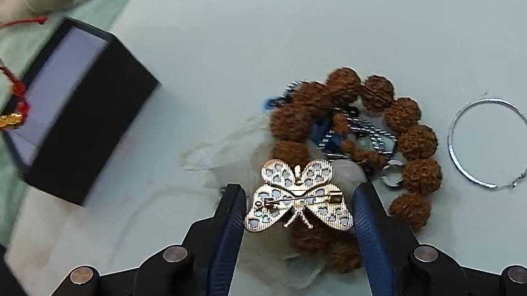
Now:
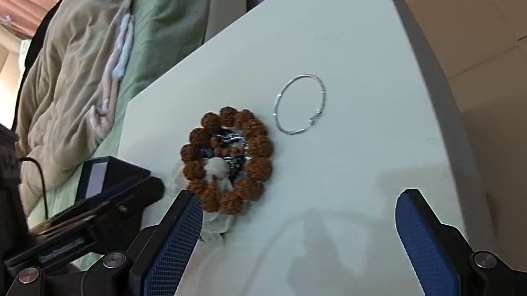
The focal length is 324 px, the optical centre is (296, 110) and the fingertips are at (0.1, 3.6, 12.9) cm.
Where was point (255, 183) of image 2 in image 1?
[401, 228]
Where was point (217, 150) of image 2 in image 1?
[340, 138]
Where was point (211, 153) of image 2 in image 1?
[324, 139]
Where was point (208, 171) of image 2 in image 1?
[333, 177]
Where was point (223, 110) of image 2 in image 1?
[370, 79]
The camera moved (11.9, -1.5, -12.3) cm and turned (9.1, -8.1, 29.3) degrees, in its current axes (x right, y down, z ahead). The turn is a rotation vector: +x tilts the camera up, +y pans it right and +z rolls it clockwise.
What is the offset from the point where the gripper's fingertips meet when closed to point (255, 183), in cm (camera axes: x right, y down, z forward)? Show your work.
Same point in image 1: (401, 228)
Lens distortion: noticeable, but triangulation still works here
Corrected for the turn = (401, 228) rotated by (-9.1, 8.1, -29.3) degrees = (527, 209)
Parallax in x = 527 - 255 = 272 px
Pixels from centre = 527 - 296 = 231 px
Depth = (focal length · move right - pixels from centre · move ahead) / parallax = (324 · 11.9 - 231 · (-12.3)) / 272 = (3855.6 - (-2841.3)) / 272 = 6696.9 / 272 = 24.6 cm
Right of the camera ≈ -3.2 cm
Down from the camera ≈ 5.7 cm
From the fingertips = (right, down, depth) - fingertips = (-3.2, 5.7, 24.6) - (0.1, 3.6, 12.9) = (-3.3, 2.1, 11.7) cm
Between the fingers? no
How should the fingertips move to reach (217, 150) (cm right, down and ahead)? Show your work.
Same point in image 1: (340, 138)
Lens distortion: small
Corrected for the turn = (340, 138) rotated by (-9.1, 8.1, -29.3) degrees = (409, 152)
Parallax in x = 409 - 217 = 192 px
Pixels from centre = 409 - 296 = 113 px
Depth = (focal length · move right - pixels from centre · move ahead) / parallax = (324 · 11.9 - 113 · (-12.3)) / 192 = (3855.6 - (-1389.9)) / 192 = 5245.5 / 192 = 27.3 cm
Right of the camera = (x - centre x) · depth / focal length = (217 - 296) · 27.3 / 324 = -6.7 cm
Down from the camera = (y - centre y) · depth / focal length = (150 - 110) · 27.3 / 324 = 3.4 cm
From the fingertips = (right, down, depth) - fingertips = (-6.7, 3.4, 27.3) - (0.1, 3.6, 12.9) = (-6.8, -0.2, 14.4) cm
Between the fingers? no
